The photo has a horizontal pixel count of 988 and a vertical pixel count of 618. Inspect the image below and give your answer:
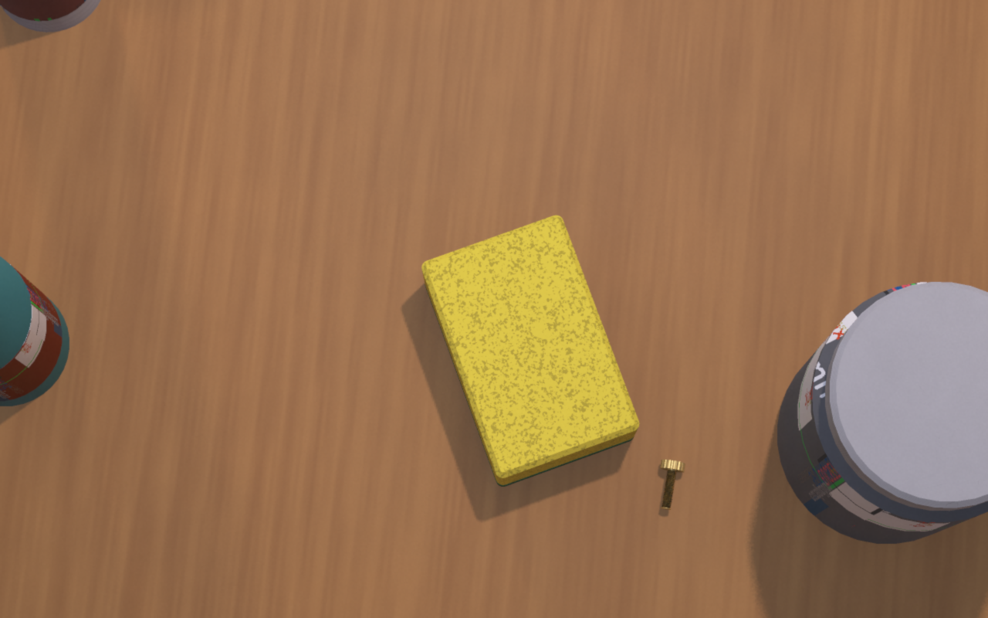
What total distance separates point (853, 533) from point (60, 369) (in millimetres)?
319

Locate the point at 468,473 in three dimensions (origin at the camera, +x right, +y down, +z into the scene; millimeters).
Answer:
(-10, 65, 858)

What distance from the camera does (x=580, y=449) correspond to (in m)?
0.824

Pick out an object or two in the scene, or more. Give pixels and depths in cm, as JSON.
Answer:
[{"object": "bolt", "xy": [670, 480], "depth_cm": 85.1}, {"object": "sponge", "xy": [529, 351], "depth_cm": 83.0}]

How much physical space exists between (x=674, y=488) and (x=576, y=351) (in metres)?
0.073

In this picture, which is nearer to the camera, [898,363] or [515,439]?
[898,363]

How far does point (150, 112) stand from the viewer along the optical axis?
886 millimetres

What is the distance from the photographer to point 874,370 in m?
0.736

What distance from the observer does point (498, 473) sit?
2.699 ft

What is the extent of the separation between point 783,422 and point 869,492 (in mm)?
92

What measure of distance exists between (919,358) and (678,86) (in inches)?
7.76

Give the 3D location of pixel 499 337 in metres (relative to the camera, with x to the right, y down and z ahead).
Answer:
(0.002, 0.011, 0.831)

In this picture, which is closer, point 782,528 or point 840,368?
point 840,368

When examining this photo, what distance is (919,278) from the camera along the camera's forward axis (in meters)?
0.871

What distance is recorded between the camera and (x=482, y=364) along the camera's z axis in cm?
82.9

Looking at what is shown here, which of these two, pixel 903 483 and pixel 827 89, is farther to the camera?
pixel 827 89

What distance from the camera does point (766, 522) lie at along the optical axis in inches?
33.61

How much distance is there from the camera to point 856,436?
732 millimetres
